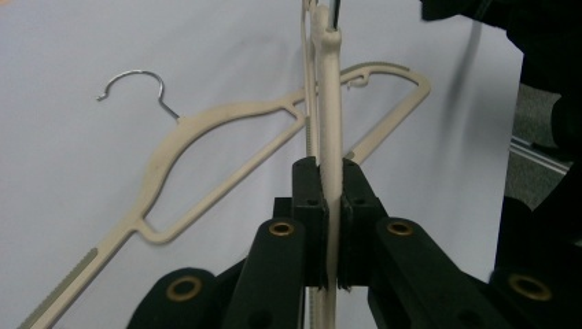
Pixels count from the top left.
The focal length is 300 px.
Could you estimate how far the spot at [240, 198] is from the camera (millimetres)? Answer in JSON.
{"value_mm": 214}
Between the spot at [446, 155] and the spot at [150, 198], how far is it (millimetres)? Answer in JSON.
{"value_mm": 238}
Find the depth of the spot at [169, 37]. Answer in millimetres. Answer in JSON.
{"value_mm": 298}
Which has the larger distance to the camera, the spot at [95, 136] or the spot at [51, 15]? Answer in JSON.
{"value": "spot at [51, 15]"}
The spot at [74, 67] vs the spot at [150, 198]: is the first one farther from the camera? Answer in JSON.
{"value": true}
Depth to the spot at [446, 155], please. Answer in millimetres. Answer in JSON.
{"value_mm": 256}
